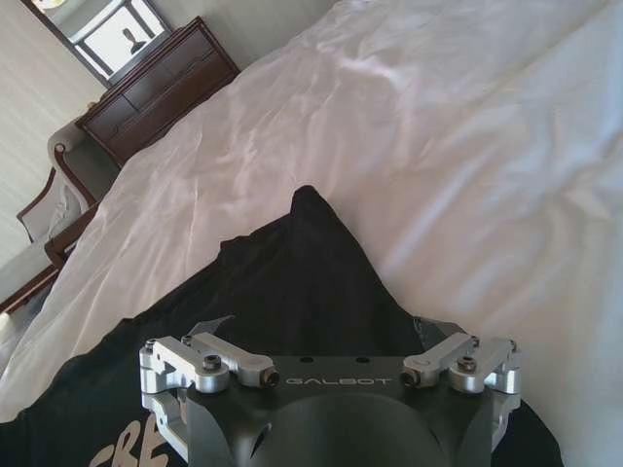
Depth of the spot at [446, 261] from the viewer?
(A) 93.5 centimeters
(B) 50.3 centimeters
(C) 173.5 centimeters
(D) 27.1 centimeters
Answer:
D
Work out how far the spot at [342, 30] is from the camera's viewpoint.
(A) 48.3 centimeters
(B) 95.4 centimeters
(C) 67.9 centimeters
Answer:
B
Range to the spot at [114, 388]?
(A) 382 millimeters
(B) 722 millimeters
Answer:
A
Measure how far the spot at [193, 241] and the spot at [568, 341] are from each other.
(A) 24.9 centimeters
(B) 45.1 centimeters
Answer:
B
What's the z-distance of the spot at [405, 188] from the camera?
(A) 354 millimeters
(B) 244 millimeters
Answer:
A
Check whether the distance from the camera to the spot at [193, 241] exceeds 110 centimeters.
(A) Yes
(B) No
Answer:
B
